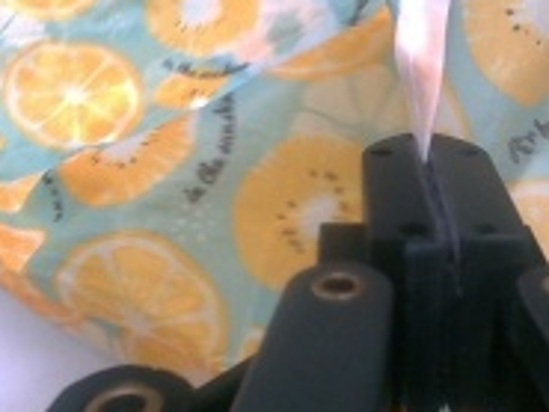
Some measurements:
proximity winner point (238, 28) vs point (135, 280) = point (135, 280)
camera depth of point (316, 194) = 7.0 inches
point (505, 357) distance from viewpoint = 3.3 inches
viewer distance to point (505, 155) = 6.1 inches
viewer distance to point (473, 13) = 5.8 inches
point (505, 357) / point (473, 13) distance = 3.6 inches
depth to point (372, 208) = 4.0 inches
